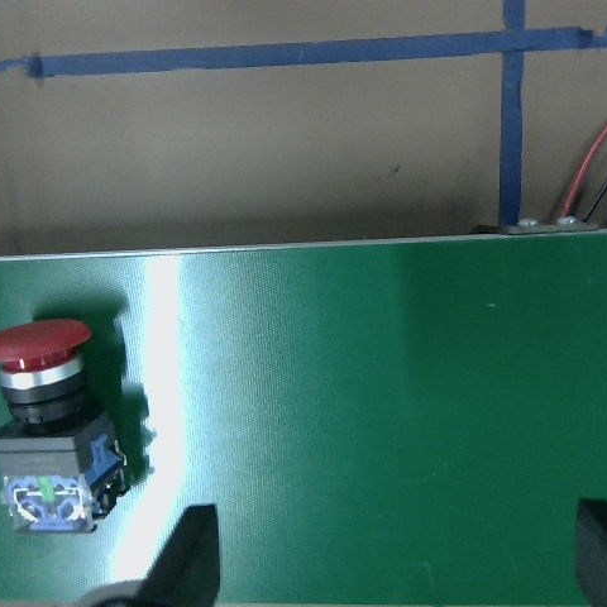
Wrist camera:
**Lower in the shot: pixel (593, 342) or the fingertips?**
the fingertips

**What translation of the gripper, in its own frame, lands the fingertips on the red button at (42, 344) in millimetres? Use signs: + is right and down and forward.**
[-126, -36, 62]

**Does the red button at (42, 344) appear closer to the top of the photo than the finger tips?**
yes

